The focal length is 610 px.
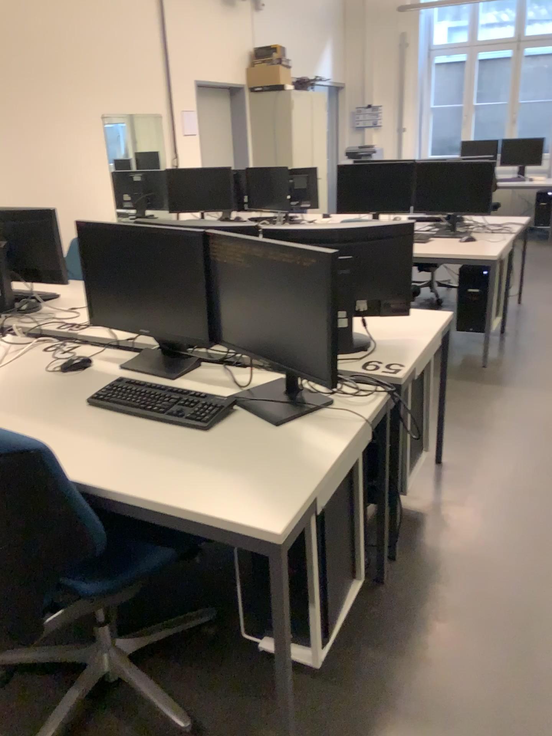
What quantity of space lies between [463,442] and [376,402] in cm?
142

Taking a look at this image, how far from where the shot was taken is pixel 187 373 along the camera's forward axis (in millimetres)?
2084

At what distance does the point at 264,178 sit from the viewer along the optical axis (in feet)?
16.1

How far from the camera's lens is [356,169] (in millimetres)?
4594

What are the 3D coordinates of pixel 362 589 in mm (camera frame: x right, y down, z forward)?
(300, 786, 2088)

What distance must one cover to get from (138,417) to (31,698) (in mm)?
855

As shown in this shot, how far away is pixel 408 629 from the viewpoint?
6.29 ft

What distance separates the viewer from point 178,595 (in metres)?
2.13

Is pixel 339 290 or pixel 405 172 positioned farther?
pixel 405 172

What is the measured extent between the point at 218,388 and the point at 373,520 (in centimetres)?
84

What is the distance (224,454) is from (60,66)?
3.81 meters

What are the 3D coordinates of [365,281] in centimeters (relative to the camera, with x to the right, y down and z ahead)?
(33, -29, 224)

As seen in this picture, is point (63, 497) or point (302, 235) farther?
point (302, 235)

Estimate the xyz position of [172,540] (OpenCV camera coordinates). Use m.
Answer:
(-0.31, 0.55, 1.85)

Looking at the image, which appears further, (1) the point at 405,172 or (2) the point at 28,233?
(1) the point at 405,172

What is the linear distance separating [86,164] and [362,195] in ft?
6.86

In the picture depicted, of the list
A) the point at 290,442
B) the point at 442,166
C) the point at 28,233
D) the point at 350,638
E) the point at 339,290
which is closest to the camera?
the point at 290,442

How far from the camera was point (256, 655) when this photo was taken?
1.85 meters

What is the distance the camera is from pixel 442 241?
389cm

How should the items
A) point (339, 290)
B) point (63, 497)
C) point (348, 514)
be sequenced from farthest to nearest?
point (339, 290) > point (348, 514) > point (63, 497)

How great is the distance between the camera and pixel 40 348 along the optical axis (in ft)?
7.92

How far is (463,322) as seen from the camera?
436cm

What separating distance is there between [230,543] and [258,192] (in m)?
4.02
